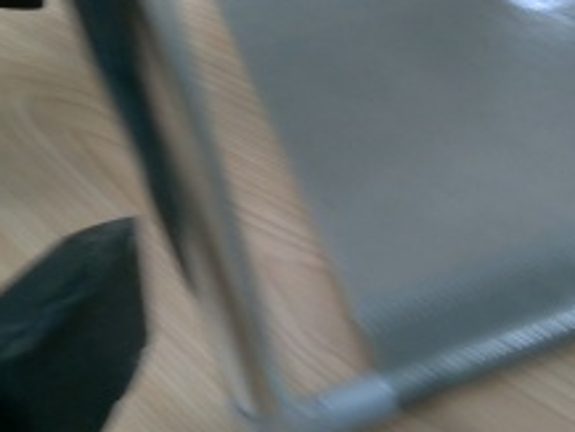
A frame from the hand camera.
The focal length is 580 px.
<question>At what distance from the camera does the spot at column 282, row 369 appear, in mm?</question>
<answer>152 mm</answer>
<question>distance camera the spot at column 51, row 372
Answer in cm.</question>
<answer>6.6 cm</answer>
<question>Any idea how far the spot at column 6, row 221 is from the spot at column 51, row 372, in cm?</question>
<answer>16.1 cm</answer>
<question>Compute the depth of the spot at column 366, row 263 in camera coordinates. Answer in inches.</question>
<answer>6.7 in</answer>
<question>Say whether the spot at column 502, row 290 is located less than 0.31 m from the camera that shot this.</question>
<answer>yes</answer>
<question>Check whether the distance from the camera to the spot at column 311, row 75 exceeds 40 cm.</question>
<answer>no</answer>
